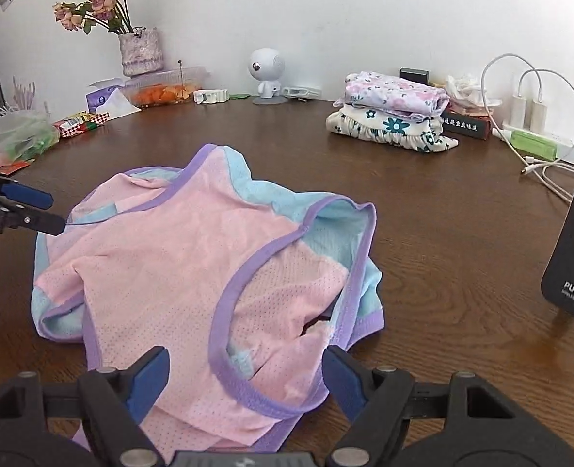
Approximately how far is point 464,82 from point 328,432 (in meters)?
0.64

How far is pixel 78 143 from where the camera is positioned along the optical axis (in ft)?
2.25

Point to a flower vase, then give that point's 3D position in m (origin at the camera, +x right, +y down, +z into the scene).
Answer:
(140, 52), at (-0.431, -0.571, 0.955)

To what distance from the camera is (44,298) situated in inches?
8.78

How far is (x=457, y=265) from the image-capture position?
0.27 meters

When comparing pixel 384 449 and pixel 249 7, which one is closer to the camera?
pixel 384 449

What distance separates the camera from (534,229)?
1.018ft

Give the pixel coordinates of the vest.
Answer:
(189, 256)

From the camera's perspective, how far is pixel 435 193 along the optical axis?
0.37 metres

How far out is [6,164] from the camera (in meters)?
0.60

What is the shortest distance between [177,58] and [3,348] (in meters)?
1.04

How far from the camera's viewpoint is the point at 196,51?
95.8 cm

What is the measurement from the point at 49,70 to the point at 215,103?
60.30 inches

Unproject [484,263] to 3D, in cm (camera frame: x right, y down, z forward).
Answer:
(16.4, 2.1, 26.7)

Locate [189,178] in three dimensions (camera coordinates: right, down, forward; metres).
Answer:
(-0.099, -0.057, 0.362)

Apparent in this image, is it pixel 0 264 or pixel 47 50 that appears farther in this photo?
pixel 47 50

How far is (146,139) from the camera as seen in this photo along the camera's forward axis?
63.1 cm

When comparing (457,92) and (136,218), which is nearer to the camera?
(136,218)

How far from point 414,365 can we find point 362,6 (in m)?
0.72
